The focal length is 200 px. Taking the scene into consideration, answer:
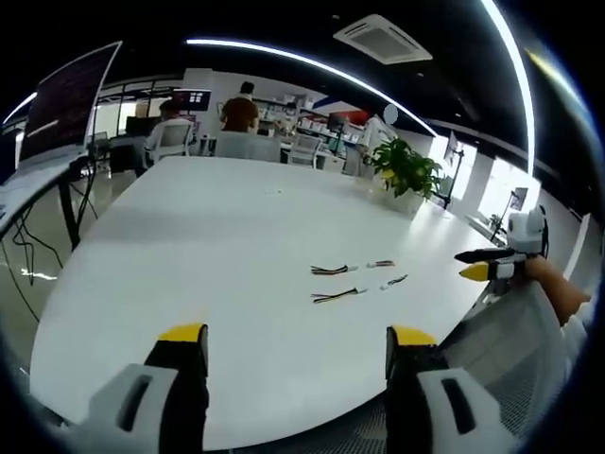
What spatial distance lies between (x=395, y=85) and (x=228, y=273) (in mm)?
5205

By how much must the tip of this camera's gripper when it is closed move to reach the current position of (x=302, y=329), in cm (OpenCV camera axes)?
(0.6, 6.3, 9.5)

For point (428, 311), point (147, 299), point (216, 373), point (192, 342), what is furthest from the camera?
point (428, 311)

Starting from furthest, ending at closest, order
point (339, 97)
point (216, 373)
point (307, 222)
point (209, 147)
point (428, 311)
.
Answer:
point (339, 97) → point (209, 147) → point (307, 222) → point (428, 311) → point (216, 373)

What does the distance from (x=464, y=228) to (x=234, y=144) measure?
1.765 meters

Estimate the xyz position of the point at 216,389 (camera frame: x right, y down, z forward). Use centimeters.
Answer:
(-7.6, 14.0, 12.9)

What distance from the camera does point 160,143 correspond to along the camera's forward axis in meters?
1.647

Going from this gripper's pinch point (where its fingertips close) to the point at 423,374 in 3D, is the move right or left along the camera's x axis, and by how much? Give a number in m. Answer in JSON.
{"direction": "right", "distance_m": 0.053}

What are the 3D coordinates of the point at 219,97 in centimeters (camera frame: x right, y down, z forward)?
(-216.1, -366.0, 411.4)

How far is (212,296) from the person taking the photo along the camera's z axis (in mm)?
227

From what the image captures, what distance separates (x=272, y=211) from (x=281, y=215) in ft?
0.091

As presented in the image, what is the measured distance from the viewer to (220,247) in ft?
1.055

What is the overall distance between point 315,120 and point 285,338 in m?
6.519

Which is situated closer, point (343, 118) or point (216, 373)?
point (216, 373)

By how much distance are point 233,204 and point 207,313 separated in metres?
0.336

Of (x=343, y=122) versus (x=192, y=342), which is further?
(x=343, y=122)

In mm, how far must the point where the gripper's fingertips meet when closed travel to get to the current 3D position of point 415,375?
85

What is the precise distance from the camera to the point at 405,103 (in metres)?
3.990

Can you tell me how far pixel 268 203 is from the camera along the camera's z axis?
1.788 feet

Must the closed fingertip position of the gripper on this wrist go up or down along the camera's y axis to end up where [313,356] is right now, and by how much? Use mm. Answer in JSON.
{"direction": "down", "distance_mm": 82}

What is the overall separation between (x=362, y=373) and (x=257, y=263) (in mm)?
220

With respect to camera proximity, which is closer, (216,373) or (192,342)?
(192,342)

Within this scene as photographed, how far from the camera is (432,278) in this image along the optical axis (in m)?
0.390

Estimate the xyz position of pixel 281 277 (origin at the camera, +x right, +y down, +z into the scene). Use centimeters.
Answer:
(-2.9, 6.4, 29.4)

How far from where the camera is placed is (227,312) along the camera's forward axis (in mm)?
213

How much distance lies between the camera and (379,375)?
0.568 feet

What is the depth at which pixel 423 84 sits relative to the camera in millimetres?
2661
